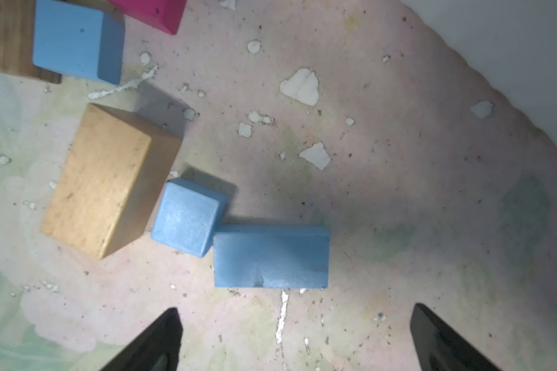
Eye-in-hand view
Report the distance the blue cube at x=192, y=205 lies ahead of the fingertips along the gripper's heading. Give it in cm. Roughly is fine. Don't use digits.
four centimetres
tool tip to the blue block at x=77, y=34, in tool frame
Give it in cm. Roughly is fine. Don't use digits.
ten centimetres to the left, ten centimetres up and six centimetres forward
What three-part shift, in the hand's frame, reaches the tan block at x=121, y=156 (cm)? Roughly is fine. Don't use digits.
eight centimetres to the left, five centimetres up and three centimetres forward
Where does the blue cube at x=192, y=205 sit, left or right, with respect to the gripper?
left
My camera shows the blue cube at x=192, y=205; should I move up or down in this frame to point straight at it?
up
